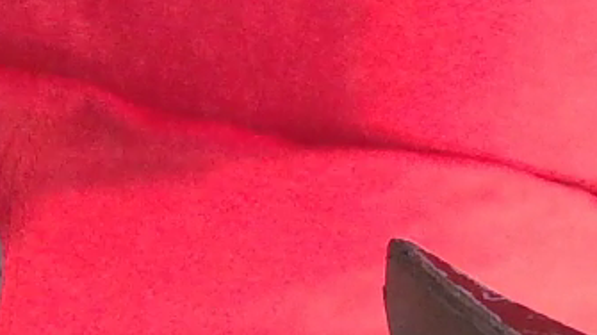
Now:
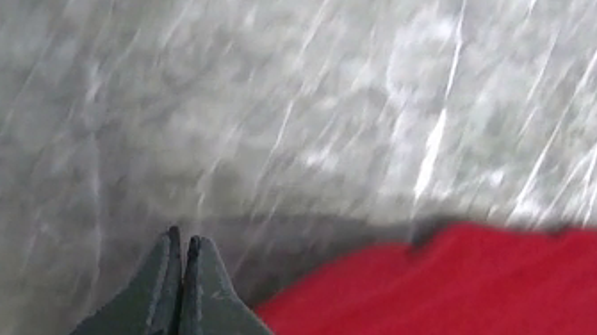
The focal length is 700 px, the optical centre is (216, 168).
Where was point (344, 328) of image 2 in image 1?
out of view
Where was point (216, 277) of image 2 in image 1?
on the gripper
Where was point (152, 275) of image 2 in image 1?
on the gripper
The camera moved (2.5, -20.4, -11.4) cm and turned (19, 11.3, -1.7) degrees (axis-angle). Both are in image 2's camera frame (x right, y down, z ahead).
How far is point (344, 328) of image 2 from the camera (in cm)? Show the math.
In image 1: out of view, so can't triangulate
Depth ≈ 23.9 cm
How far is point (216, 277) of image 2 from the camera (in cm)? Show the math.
In image 1: it moves with the camera, so can't triangulate
Depth ≈ 11.7 cm
